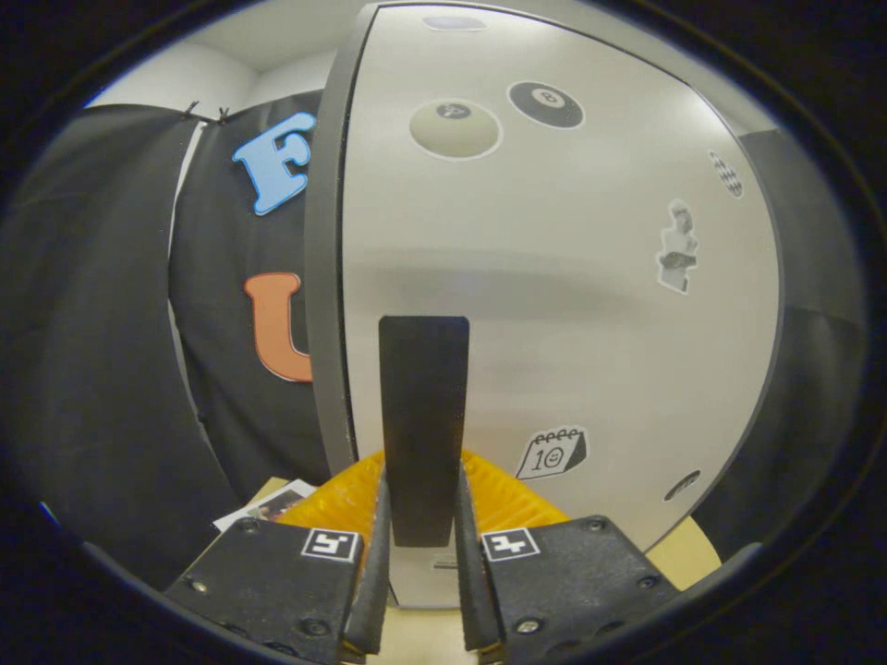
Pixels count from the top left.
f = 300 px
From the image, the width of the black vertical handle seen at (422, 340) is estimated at 3 centimetres.
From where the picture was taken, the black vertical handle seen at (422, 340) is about 10 centimetres away.
